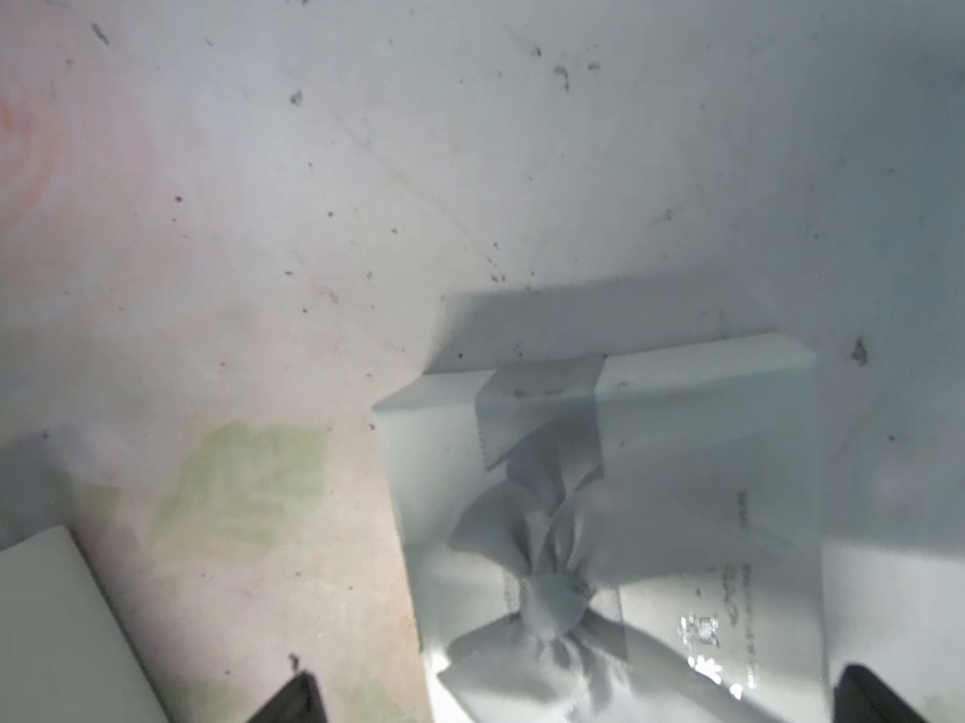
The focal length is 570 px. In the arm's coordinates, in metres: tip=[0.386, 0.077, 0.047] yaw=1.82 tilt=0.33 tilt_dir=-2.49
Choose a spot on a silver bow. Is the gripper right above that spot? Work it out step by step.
Silver bow: at (582, 531)
Where the gripper would land: (574, 663)
Error right in the picture ≈ 0.002 m
Error up in the picture ≈ 0.022 m
Picture right, in the arm's axes = (cos(yaw), sin(yaw)) = (cos(1.82), sin(1.82)) = (-0.247, 0.969)
Picture up, in the arm's axes = (-sin(yaw), cos(yaw)) = (-0.969, -0.247)
Move = error right · picture right + error up · picture up = 0.002 · (-0.247, 0.969) + 0.022 · (-0.969, -0.247) = (-0.022, -0.003) m
New position = tip + move = (0.386, 0.077) + (-0.022, -0.003) = (0.364, 0.074) m
Length of the move = √((-0.022)² + (-0.003)²) = 0.022 m
Lined up (within 0.02 m)? 0.022 ≥ 0.02, so no
